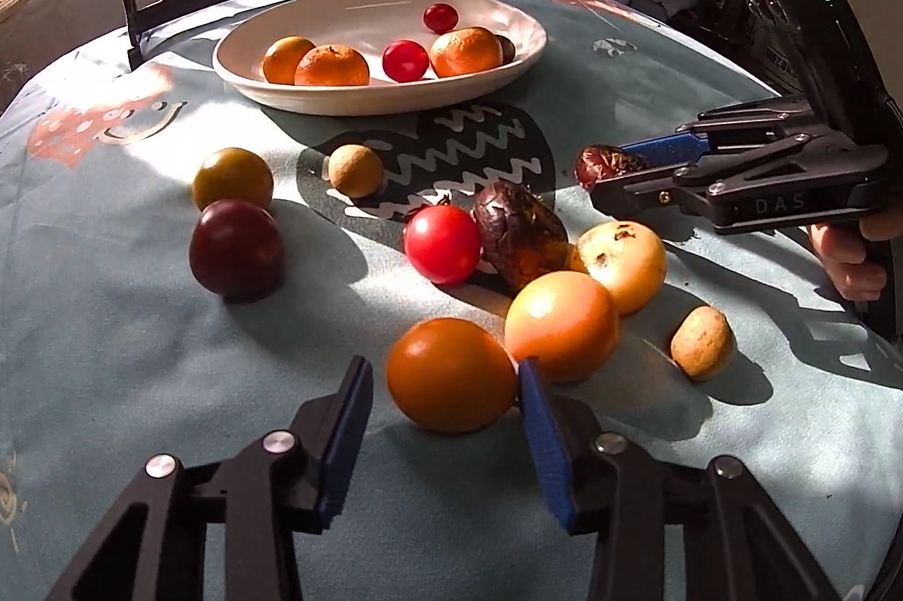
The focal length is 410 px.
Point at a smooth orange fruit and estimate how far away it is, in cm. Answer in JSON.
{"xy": [452, 380], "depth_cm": 11.0}
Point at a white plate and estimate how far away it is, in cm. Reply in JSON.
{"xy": [367, 20], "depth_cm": 34.2}
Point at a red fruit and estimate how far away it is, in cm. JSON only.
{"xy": [237, 248], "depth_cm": 13.8}
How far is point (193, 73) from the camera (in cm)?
28.6
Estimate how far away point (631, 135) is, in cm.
24.2
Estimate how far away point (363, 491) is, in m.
0.111
